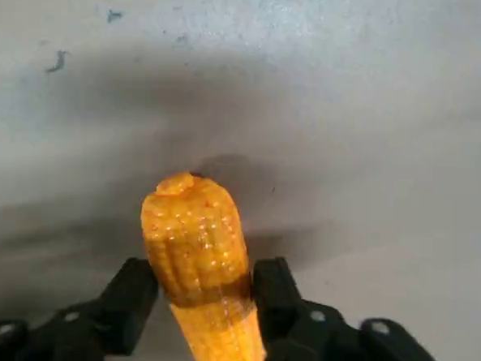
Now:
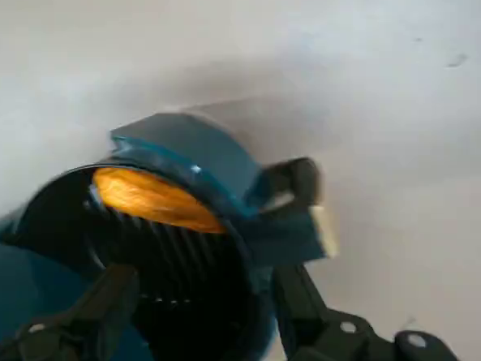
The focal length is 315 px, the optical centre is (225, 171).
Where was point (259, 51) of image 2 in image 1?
out of view
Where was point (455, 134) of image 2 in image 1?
[98, 180]
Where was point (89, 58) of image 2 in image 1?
out of view
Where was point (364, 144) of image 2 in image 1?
out of view
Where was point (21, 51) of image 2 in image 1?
out of view
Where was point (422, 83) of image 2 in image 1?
[17, 100]
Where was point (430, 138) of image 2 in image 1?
[63, 188]
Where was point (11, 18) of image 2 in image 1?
out of view
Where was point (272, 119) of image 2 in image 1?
out of view
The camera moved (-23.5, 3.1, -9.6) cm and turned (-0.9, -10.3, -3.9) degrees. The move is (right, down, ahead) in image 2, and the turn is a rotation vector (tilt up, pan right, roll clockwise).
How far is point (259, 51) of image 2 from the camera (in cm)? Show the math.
Same point in image 1: out of view, so can't triangulate
Depth by eye ≈ 27.5 cm
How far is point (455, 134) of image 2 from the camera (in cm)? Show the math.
Same point in image 1: (98, 180)
Lens distortion: small
With the camera's turn undone = (98, 180) rotated by (0.9, 10.3, 3.9) degrees = (160, 168)
Disparity in x = 160 - 455 = -295 px
Pixels from centre = 160 - 225 = -65 px
Depth = (focal length * move right - pixels from centre * move ahead) / disparity = (315 * (-23.5) - (-65) * (-9.6)) / (-295) = (-7402.5 - 624) / (-295) = -8026.5 / (-295) = 27.2 cm
